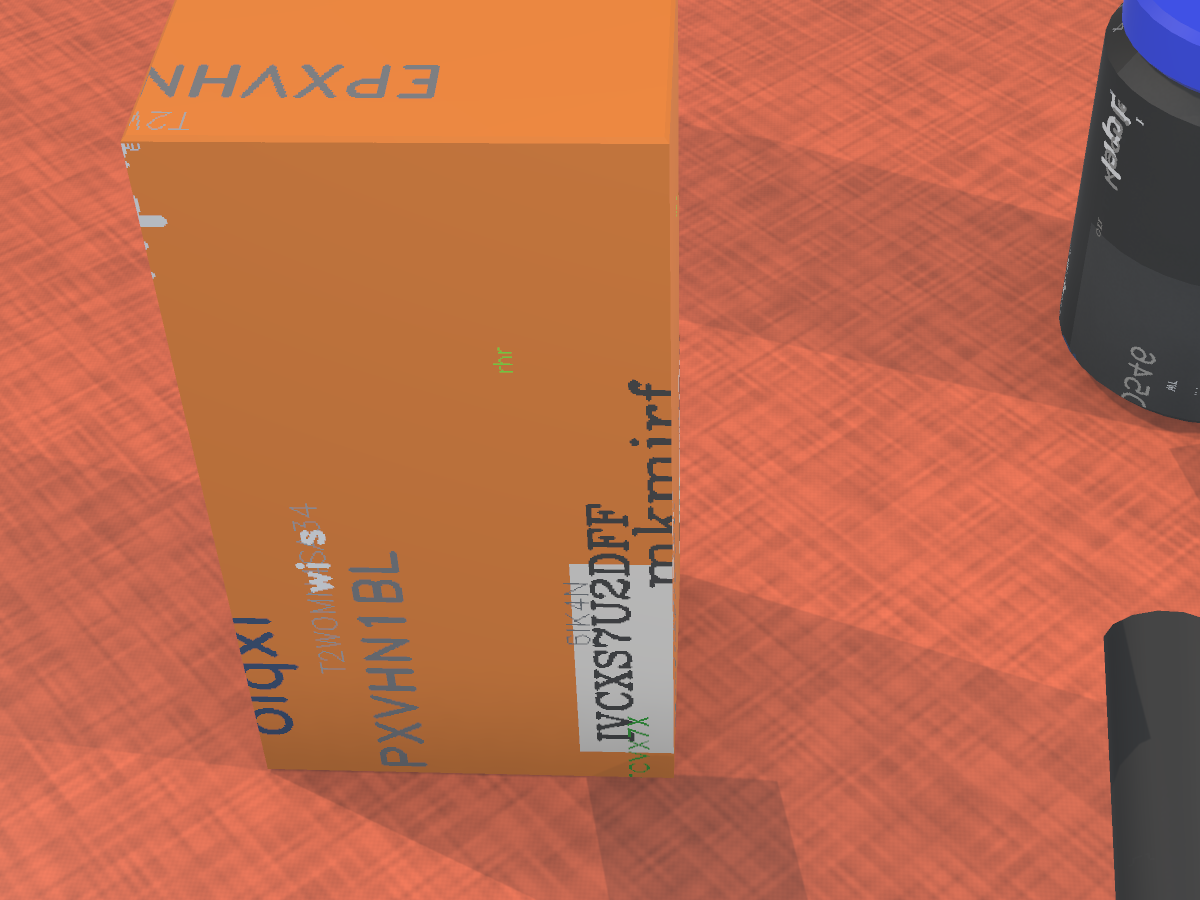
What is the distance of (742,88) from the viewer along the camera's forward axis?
25.45 inches

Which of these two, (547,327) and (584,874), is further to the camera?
(584,874)

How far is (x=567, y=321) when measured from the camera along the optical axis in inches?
14.07

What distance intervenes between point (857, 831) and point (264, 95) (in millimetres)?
206

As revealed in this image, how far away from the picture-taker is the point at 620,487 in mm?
385

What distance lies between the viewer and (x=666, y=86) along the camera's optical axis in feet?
1.118

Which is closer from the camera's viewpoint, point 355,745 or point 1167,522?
point 355,745

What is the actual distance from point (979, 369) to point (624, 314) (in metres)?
0.213

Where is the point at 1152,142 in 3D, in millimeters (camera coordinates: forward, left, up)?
(476, -131, 73)

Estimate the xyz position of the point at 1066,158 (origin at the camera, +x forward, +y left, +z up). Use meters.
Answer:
(0.613, -0.143, 0.089)

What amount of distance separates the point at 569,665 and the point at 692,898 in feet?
0.184

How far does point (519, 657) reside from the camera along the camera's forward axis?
0.422 metres

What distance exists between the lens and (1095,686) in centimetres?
46.4

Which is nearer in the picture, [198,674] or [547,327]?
[547,327]

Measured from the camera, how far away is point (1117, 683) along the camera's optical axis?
1.240 feet

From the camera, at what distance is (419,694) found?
432mm

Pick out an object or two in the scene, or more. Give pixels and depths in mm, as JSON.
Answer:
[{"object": "box", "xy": [430, 368], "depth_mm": 367}]

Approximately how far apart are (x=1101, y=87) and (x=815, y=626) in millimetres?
150
